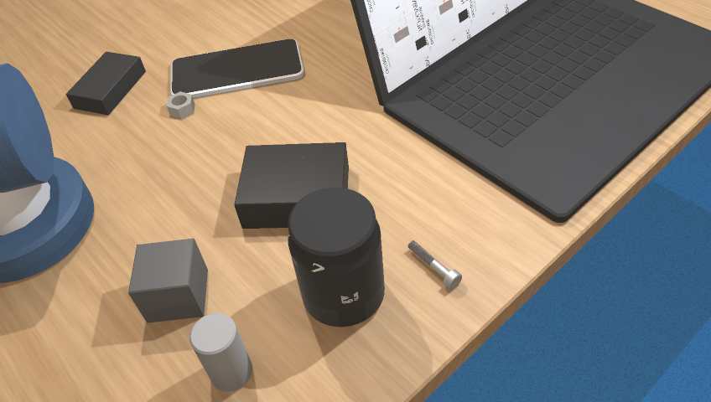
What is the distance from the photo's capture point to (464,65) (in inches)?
26.63

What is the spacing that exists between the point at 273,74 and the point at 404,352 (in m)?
0.359

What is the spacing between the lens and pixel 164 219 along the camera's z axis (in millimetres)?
583

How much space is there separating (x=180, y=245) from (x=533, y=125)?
34.7cm

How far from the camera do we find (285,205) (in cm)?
54.1

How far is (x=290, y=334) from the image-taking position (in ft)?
1.621

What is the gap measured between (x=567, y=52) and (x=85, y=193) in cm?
50.8

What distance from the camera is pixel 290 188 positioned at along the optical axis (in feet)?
1.800

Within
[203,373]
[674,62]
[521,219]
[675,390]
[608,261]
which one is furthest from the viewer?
[608,261]

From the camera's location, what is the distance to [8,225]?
0.534 m

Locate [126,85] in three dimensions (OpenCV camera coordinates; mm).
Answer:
(-255, -129, 703)

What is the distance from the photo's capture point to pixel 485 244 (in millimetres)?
537

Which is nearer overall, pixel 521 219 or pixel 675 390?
pixel 521 219

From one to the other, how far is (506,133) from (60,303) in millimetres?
426

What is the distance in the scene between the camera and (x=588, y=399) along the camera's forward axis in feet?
4.301

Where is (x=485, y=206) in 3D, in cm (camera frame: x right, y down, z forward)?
(11.6, 0.5, 56.4)

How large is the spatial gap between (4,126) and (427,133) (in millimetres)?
361

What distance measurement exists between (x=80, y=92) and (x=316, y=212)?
0.377 meters

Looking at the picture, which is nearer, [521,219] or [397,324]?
[397,324]

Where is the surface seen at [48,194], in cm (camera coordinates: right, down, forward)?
(-27.2, -0.6, 56.1)

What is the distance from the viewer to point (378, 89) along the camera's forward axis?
0.637m

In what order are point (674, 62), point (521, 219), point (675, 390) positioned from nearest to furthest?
1. point (521, 219)
2. point (674, 62)
3. point (675, 390)
